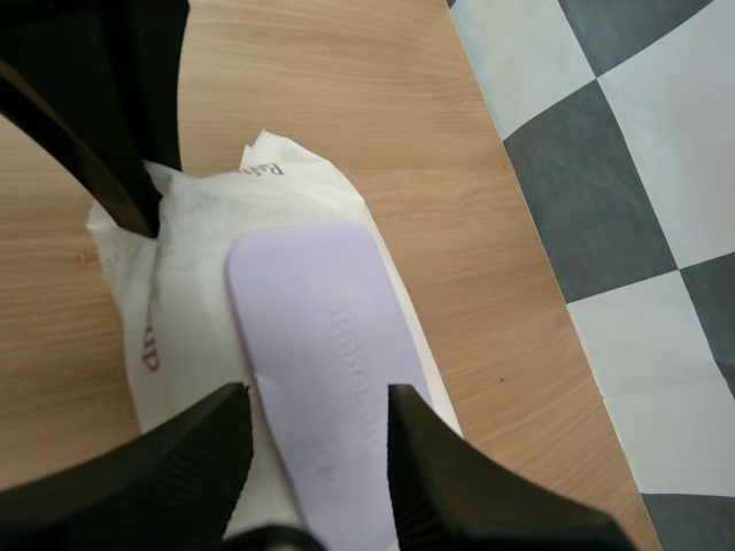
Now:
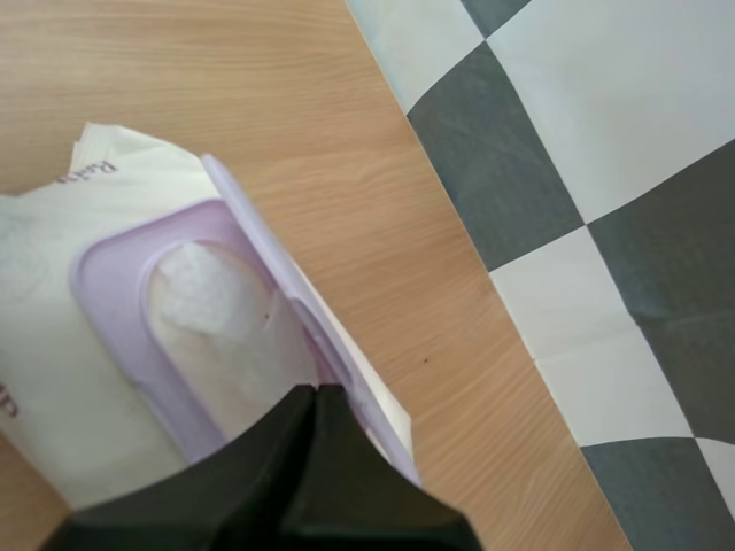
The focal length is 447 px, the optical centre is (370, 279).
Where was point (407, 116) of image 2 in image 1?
[503, 143]
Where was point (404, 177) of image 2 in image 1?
[497, 201]
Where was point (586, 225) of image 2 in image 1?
[679, 270]
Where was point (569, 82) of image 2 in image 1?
[680, 127]
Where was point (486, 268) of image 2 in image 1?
[564, 299]
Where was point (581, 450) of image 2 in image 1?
[642, 497]
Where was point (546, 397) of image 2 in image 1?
[611, 436]
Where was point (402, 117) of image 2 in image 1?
[499, 143]
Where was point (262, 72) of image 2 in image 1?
[380, 87]
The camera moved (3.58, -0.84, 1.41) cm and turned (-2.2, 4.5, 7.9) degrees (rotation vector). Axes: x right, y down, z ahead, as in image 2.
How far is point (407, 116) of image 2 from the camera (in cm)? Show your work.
In image 1: (503, 143)
Lens distortion: small
Without the rotation = (503, 143) rotated by (2.2, -4.5, -7.9) degrees = (446, 112)
Disparity in x = 446 − 407 = 39 px
Pixels from centre = 446 − 370 = 76 px
Depth = (focal length × move right − pixels from centre × move ahead) / disparity = (447 × 3.58 − 76 × 1.41) / 39 = (1600.26 − 107.16) / 39 = 1493.1 / 39 = 38.3 cm
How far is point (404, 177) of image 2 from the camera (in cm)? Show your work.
In image 1: (497, 201)
Lens distortion: small
Without the rotation = (497, 201) rotated by (2.2, -4.5, -7.9) degrees = (448, 171)
Disparity in x = 448 − 404 = 44 px
Pixels from centre = 448 − 370 = 78 px
Depth = (focal length × move right − pixels from centre × move ahead) / disparity = (447 × 3.58 − 78 × 1.41) / 44 = (1600.26 − 109.98) / 44 = 1490.28 / 44 = 33.9 cm
